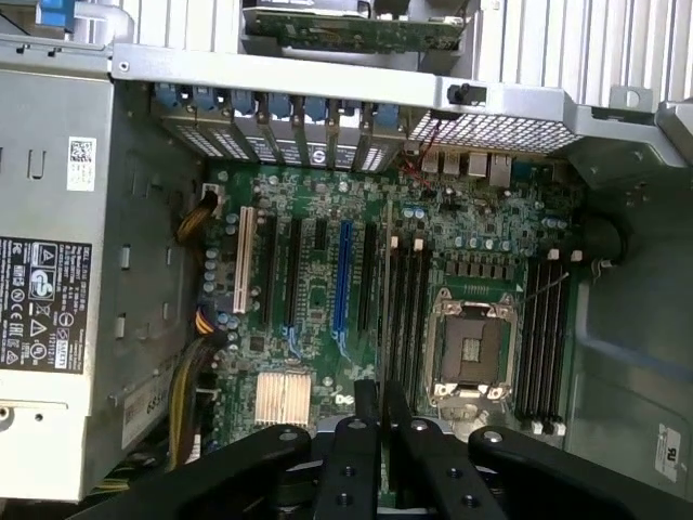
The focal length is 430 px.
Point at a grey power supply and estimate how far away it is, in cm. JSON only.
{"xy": [53, 271], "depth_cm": 20.5}
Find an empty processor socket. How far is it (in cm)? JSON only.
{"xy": [468, 349], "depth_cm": 36.6}
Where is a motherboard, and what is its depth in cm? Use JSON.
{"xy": [313, 206], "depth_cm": 35.8}
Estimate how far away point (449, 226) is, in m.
0.364
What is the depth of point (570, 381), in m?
0.369
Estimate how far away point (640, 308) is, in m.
0.303
